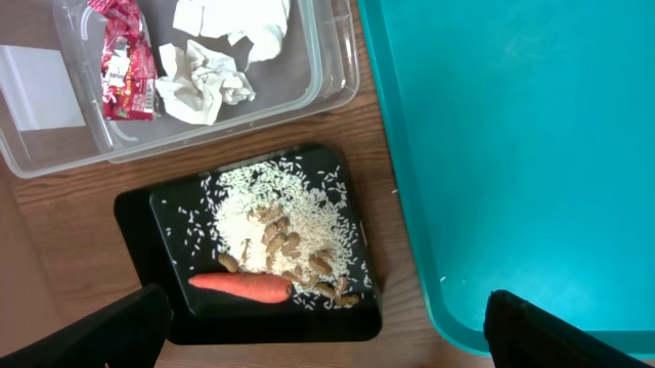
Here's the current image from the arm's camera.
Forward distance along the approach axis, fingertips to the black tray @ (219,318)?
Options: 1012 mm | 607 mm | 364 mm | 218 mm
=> 218 mm
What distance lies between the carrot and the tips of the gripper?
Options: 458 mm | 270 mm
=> 270 mm
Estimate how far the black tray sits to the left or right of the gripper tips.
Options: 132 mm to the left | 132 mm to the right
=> 132 mm to the left
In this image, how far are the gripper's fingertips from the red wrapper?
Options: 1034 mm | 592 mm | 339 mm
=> 339 mm
